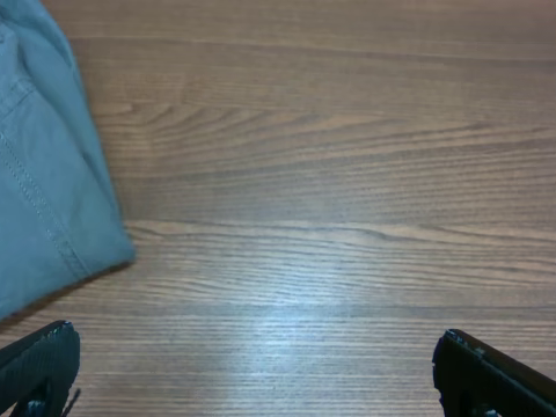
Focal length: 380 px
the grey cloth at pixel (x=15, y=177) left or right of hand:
left
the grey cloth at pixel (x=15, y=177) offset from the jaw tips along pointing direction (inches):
7
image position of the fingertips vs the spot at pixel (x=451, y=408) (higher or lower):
higher
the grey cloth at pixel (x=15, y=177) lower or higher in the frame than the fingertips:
higher
